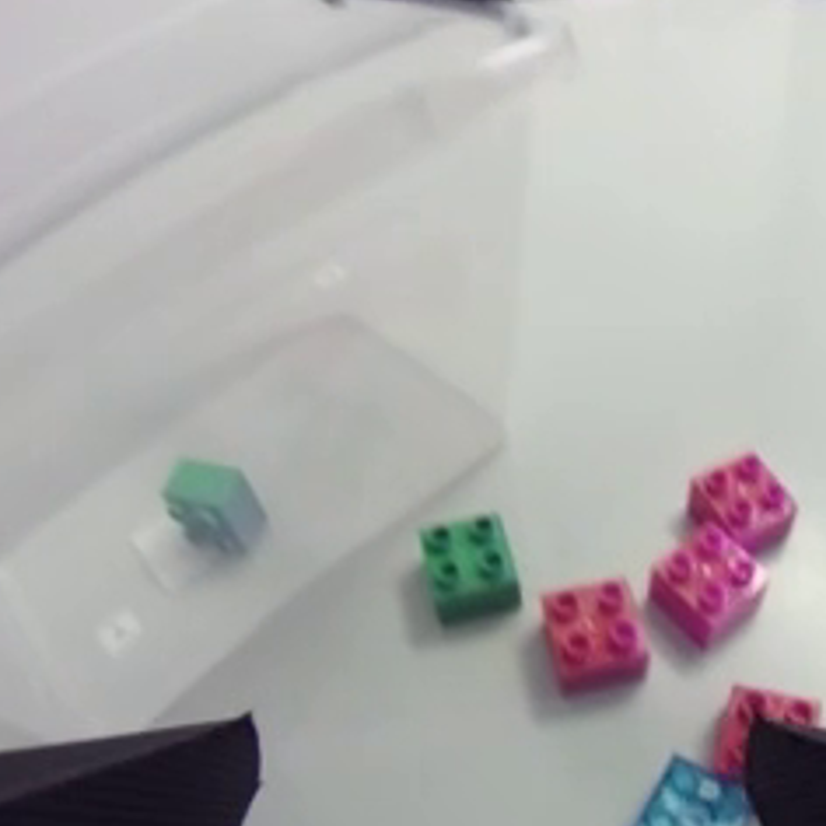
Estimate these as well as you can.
### Relative to the green brick at x=467, y=544, tell me if the translucent blue brick at x=691, y=820 is right or left in the image.
right

### Estimate the width of the green brick at x=467, y=544: is it below 1 centimetre? Yes or no?
no

